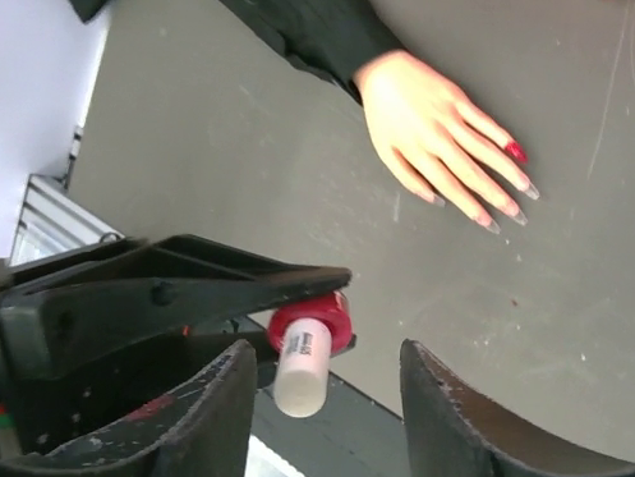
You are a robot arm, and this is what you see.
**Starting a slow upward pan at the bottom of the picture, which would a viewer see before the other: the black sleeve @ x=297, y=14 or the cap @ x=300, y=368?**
the cap

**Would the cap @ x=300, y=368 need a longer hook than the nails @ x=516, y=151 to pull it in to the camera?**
no

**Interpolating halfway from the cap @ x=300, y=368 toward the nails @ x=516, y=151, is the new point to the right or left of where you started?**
right

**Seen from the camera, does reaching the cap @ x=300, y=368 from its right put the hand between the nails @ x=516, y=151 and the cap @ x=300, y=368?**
yes

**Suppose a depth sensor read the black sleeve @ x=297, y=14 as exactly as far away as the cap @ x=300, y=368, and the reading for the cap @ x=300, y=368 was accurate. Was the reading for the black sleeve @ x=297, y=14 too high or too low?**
too low

